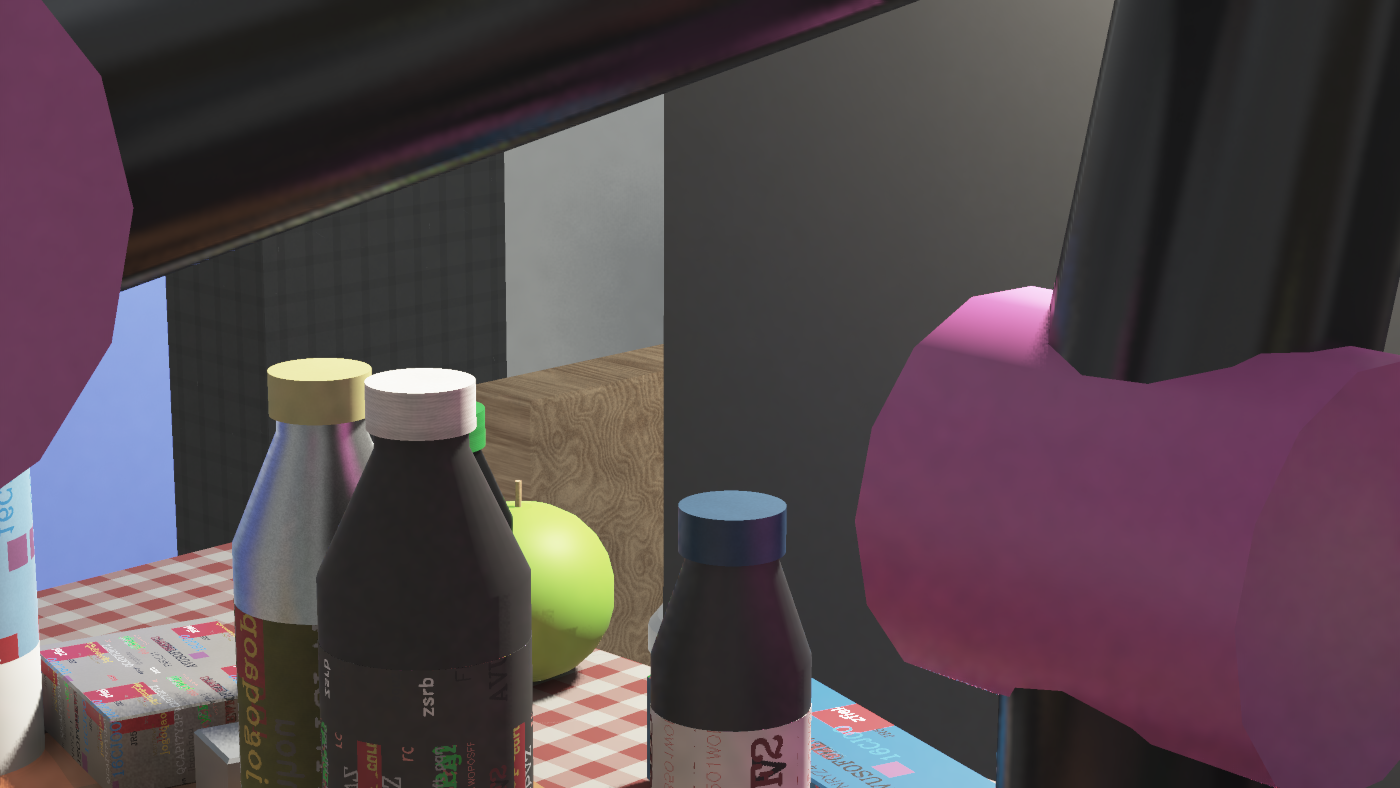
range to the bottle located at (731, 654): 27.8 inches
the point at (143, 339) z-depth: 48.2 inches
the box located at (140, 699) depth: 35.2 inches
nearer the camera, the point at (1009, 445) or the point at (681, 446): the point at (1009, 445)
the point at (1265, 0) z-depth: 23.9 inches
